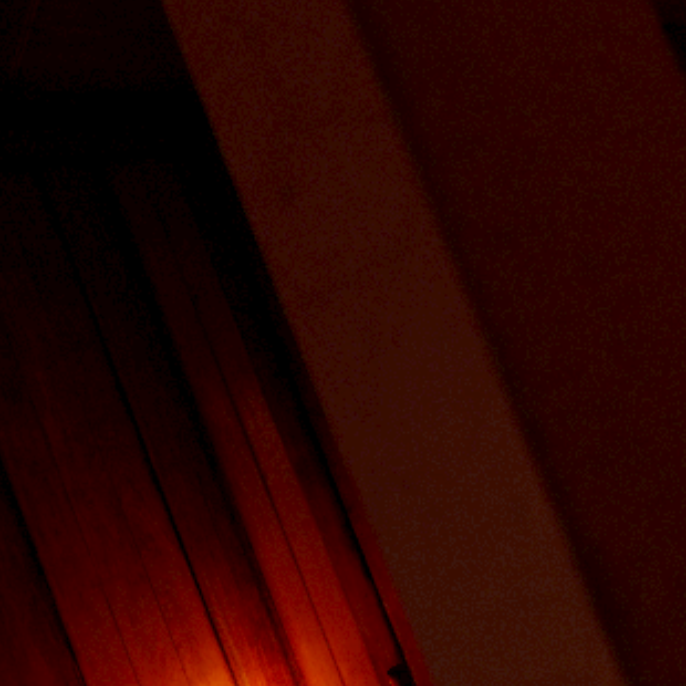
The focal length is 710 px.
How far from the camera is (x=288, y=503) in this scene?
2.08m

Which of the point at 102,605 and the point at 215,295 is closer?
the point at 102,605

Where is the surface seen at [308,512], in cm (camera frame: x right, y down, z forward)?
(-8, 49, 210)

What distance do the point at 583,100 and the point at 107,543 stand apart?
1.84 metres

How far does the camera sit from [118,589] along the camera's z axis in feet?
5.98

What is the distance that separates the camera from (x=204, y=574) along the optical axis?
75.8 inches

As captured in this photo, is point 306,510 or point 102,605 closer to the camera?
point 102,605

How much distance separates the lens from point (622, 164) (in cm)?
19

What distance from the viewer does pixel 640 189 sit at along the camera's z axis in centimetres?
19

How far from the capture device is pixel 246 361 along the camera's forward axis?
7.06 ft

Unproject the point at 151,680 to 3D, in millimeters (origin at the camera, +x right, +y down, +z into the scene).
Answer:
(-430, 797, 1798)

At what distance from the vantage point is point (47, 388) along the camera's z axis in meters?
1.88

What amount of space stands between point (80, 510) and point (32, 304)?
0.52m

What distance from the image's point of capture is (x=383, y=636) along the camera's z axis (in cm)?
210

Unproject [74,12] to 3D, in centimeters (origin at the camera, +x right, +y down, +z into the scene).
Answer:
(-56, -72, 168)

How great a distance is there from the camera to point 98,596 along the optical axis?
1.80 meters

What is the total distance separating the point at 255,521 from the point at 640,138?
193cm

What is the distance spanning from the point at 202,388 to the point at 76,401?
31 cm

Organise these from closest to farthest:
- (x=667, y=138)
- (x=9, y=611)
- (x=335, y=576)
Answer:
(x=667, y=138), (x=9, y=611), (x=335, y=576)

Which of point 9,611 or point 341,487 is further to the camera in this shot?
point 341,487

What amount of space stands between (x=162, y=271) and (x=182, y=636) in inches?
37.9

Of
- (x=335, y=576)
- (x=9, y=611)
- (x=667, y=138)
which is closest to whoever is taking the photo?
(x=667, y=138)

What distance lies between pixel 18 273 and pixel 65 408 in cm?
35
